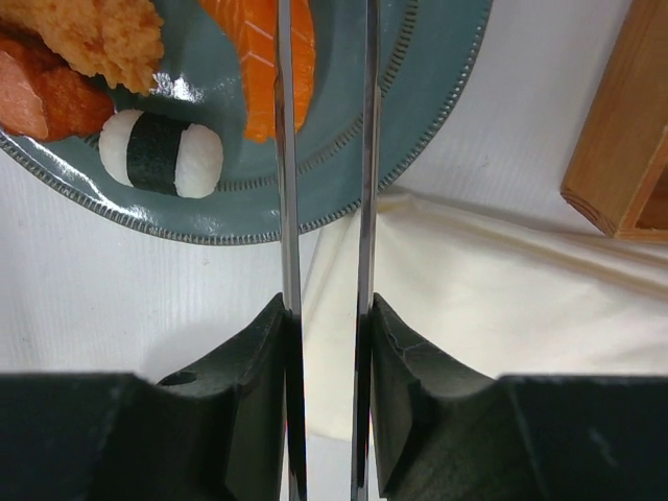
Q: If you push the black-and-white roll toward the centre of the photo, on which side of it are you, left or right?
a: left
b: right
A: a
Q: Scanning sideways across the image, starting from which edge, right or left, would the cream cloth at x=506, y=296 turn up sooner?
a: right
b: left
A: a
